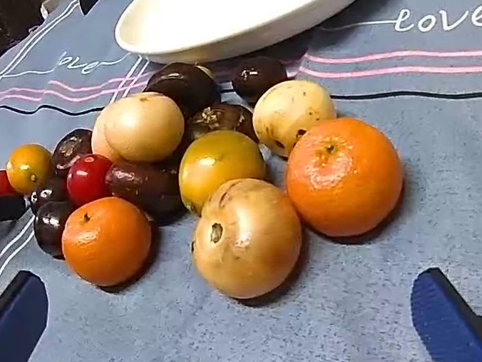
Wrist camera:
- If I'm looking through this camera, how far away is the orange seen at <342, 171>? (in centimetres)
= 15.0
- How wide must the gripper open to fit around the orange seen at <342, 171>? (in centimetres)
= 4.3
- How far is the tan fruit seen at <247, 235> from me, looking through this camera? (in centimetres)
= 15.0
